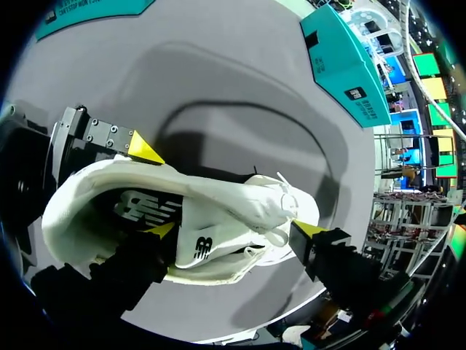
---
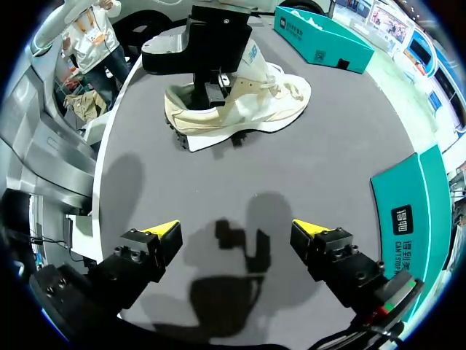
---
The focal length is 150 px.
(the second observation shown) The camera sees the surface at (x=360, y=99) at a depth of 33 centimeters.
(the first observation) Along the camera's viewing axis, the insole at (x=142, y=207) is 11 centimeters out.
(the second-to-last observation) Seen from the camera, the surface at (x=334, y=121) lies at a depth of 33 centimeters.
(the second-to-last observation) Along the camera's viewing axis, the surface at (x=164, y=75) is 16 centimeters out.
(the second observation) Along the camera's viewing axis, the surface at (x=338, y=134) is 28 centimeters out.
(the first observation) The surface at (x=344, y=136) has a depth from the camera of 35 centimeters.
